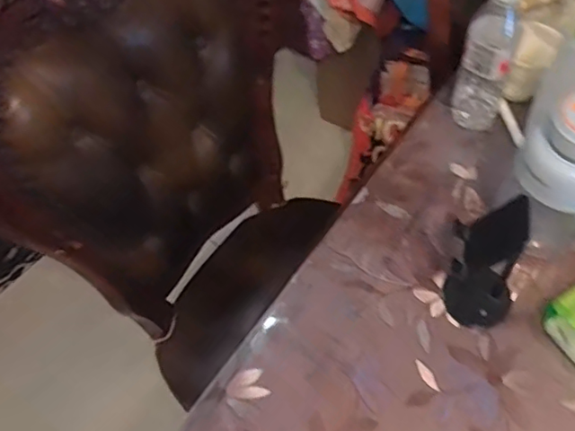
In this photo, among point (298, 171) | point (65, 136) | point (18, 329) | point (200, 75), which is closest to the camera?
point (65, 136)

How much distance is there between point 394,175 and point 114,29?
1.314 feet

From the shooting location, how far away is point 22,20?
63.8 centimetres

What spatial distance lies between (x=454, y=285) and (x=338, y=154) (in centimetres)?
143.8

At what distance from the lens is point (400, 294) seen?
659mm

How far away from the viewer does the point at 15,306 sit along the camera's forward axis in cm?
159.0

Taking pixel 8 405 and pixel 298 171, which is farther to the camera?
pixel 298 171

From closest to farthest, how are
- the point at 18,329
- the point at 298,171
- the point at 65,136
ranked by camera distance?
the point at 65,136 < the point at 18,329 < the point at 298,171

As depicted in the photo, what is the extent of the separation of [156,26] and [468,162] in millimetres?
455

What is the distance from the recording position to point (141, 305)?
983mm

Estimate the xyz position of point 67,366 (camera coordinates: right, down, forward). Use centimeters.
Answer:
(-60.5, 41.9, 163.6)

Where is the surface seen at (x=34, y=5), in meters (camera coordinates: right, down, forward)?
(-0.279, -0.233, 0.648)

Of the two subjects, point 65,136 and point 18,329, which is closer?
point 65,136

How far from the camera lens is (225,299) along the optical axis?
1073mm

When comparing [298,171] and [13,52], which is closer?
[13,52]

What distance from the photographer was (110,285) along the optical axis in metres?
0.87

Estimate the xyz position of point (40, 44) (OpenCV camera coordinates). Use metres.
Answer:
(-0.275, -0.192, 0.655)

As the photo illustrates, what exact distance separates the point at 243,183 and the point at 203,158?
0.509 ft

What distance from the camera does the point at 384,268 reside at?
67.7 cm

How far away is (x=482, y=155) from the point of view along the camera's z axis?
2.590 feet

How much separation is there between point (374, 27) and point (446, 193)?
0.74 m

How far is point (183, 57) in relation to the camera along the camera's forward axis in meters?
0.78

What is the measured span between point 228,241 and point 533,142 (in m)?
0.67
